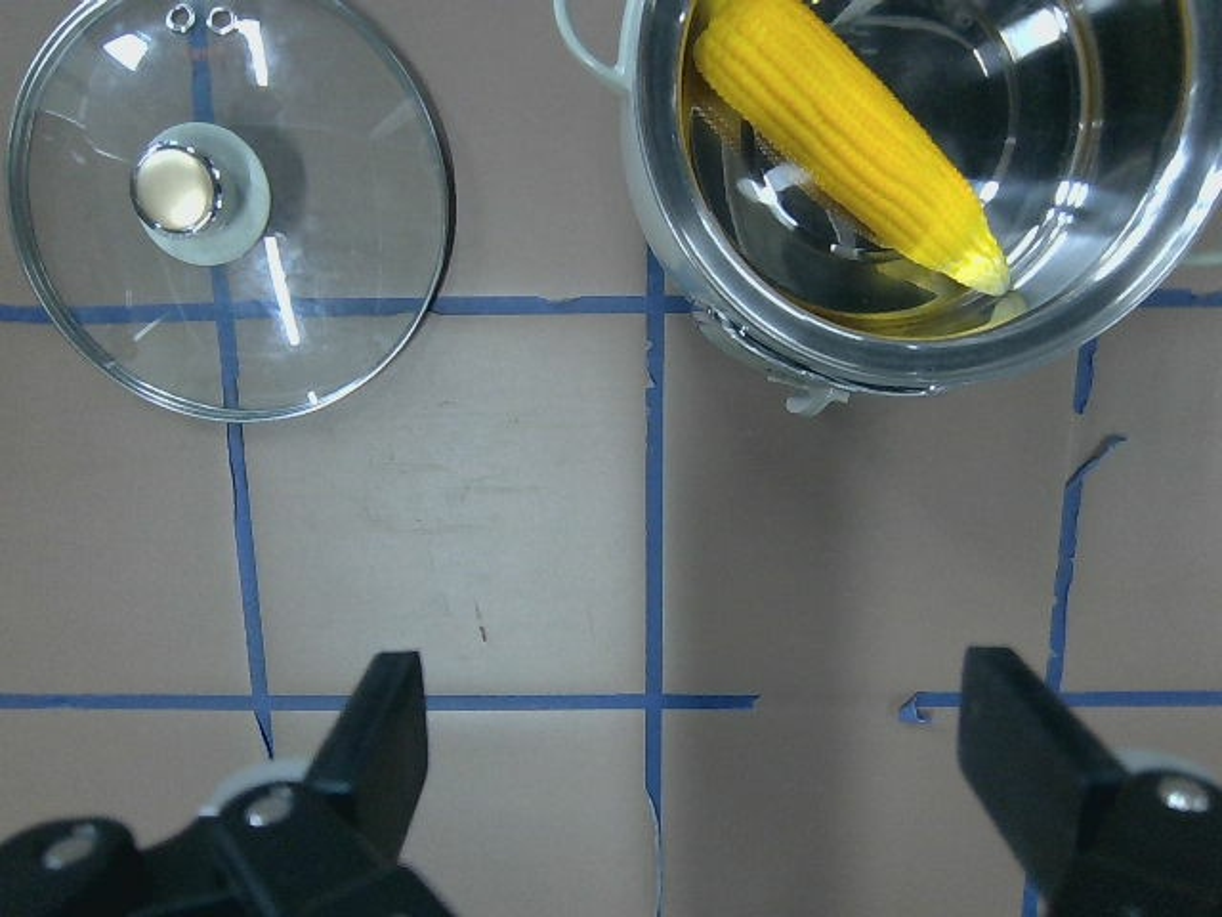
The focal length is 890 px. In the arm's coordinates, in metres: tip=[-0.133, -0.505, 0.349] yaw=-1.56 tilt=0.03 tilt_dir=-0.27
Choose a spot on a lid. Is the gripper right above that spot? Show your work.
Lid: pixel (231, 182)
Going straight down, the gripper lands at: (656, 414)
Offset right in the image ≈ -0.207 m
Offset up in the image ≈ 0.123 m
Image right, in the arm's axes = (cos(yaw), sin(yaw)) = (cos(-1.56), sin(-1.56)) = (0.011, -1.000)
Image up, in the arm's axes = (-sin(yaw), cos(yaw)) = (1.000, 0.011)
Move = offset right × image right + offset up × image up = -0.207 × (0.011, -1.000) + 0.123 × (1.000, 0.011) = (0.121, 0.208) m
New position = tip + move = (-0.133, -0.505) + (0.121, 0.208) = (-0.012, -0.297) m
Length of the move = √(0.121² + 0.208²) = 0.241 m
Lined up (within 0.02 m)? 0.241 ≥ 0.02, so no
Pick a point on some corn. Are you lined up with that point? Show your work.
Corn: pixel (770, 56)
Going straight down, the gripper lands at: (656, 414)
Offset right in the image ≈ 0.049 m
Offset up in the image ≈ 0.164 m
Image right, in the arm's axes = (cos(yaw), sin(yaw)) = (cos(-1.56), sin(-1.56)) = (0.011, -1.000)
Image up, in the arm's axes = (-sin(yaw), cos(yaw)) = (1.000, 0.011)
Move = offset right × image right + offset up × image up = 0.049 × (0.011, -1.000) + 0.164 × (1.000, 0.011) = (0.165, -0.047) m
New position = tip + move = (-0.133, -0.505) + (0.165, -0.047) = (0.032, -0.552) m
Length of the move = √(0.165² + (-0.047)²) = 0.172 m
Lined up (within 0.02 m)? 0.172 ≥ 0.02, so no
